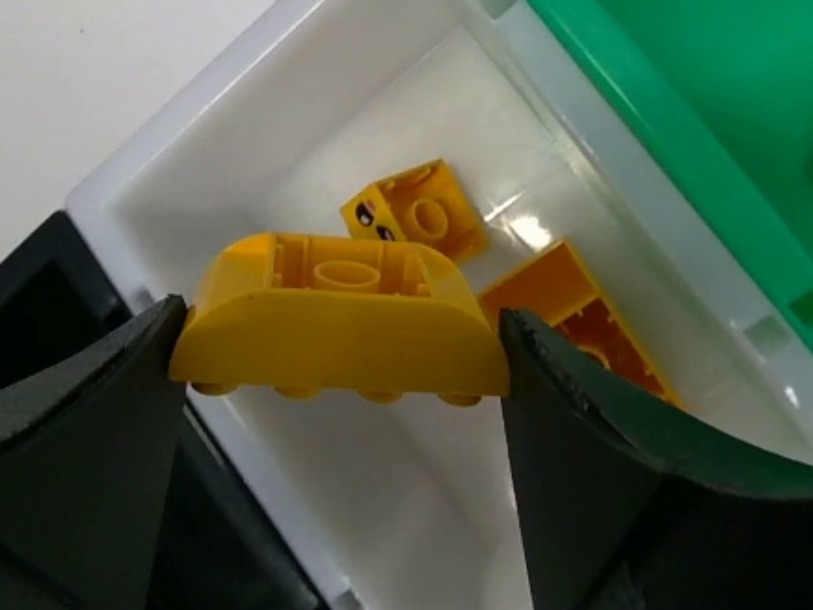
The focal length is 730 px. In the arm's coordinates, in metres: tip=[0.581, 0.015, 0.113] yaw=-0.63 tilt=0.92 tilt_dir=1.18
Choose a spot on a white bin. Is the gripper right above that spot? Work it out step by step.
White bin: at (270, 80)
Going straight down, the gripper lands at: (346, 317)
Gap right in the picture ≈ -0.031 m
Gap up in the picture ≈ 0.056 m
Picture right, in the arm's axes = (cos(yaw), sin(yaw)) = (cos(-0.63), sin(-0.63)) = (0.808, -0.589)
Picture up, in the arm's axes = (-sin(yaw), cos(yaw)) = (0.589, 0.808)
Move = gap right × picture right + gap up × picture up = -0.031 × (0.808, -0.589) + 0.056 × (0.589, 0.808) = (0.008, 0.064) m
New position = tip + move = (0.581, 0.015) + (0.008, 0.064) = (0.589, 0.079) m
Distance to move = √(0.008² + 0.064²) = 0.064 m
Lined up (within 0.02 m)? 0.064 ≥ 0.02, so no
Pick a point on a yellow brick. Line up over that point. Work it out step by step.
Yellow brick: at (343, 311)
Going straight down, the gripper lands at: (346, 317)
Gap right in the picture ≈ 0.010 m
Gap up in the picture ≈ 0.005 m
Picture right, in the arm's axes = (cos(yaw), sin(yaw)) = (cos(-0.63), sin(-0.63)) = (0.808, -0.589)
Picture up, in the arm's axes = (-sin(yaw), cos(yaw)) = (0.589, 0.808)
Move = gap right × picture right + gap up × picture up = 0.010 × (0.808, -0.589) + 0.005 × (0.589, 0.808) = (0.011, -0.002) m
New position = tip + move = (0.581, 0.015) + (0.011, -0.002) = (0.592, 0.013) m
Distance to move = √(0.011² + (-0.002)²) = 0.011 m
Lined up to begin with (within 0.02 m)? 0.011 < 0.02, so yes
